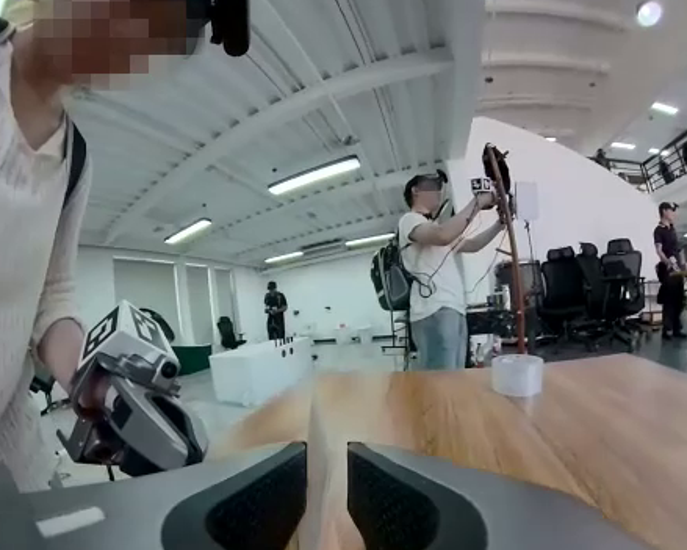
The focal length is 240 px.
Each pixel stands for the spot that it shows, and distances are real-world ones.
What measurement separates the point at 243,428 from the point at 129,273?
16.555 feet

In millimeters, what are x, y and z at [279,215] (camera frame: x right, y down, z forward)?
(-1124, -1082, 4180)

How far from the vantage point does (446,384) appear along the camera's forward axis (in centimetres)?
50.3

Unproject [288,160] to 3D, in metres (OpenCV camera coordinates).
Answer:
(-0.664, -1.457, 2.904)

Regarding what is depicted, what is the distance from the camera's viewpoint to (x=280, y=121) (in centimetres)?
202.6

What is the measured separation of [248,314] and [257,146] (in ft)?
10.317

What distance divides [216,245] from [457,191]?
172.53 inches

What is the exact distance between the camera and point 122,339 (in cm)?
16.0

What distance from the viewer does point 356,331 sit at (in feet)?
15.088

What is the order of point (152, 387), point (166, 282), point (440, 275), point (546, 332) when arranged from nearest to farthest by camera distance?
1. point (152, 387)
2. point (440, 275)
3. point (546, 332)
4. point (166, 282)

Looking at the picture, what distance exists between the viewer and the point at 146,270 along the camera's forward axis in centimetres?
388.2

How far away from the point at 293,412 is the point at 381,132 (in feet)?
9.792

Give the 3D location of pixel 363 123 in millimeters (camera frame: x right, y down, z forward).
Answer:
(231, -1653, 2462)

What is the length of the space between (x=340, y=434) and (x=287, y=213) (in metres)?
4.191

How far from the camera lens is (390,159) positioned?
10.480 feet

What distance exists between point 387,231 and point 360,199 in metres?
0.910

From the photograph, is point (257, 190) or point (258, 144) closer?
point (258, 144)

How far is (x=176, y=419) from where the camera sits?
0.165 m

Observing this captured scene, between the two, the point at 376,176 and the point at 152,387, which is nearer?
the point at 152,387

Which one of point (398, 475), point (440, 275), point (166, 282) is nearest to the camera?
point (398, 475)

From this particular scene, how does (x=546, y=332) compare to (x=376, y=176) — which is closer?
(x=546, y=332)

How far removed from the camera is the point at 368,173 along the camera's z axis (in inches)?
135.77

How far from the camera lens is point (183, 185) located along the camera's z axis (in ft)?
9.247
